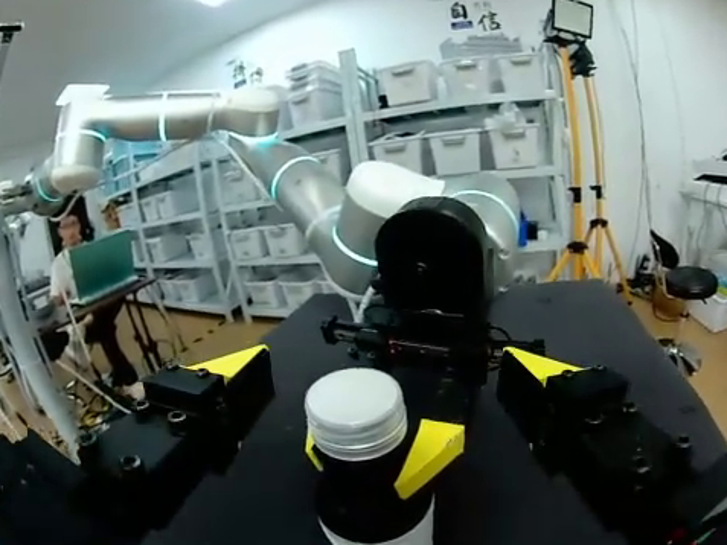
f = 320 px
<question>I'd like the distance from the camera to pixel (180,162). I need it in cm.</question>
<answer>About 224 cm.</answer>
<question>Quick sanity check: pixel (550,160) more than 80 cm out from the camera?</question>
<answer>Yes</answer>
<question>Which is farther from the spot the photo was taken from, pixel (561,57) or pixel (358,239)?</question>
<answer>It's pixel (561,57).</answer>
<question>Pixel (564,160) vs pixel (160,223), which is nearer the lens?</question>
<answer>Pixel (564,160), it seems.</answer>
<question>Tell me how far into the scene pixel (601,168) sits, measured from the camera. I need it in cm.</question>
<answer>Somewhere near 142 cm.</answer>
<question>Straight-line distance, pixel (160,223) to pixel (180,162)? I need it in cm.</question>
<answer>Somewhere around 58 cm.</answer>
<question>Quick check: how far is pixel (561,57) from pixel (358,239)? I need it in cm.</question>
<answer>It's about 153 cm.</answer>
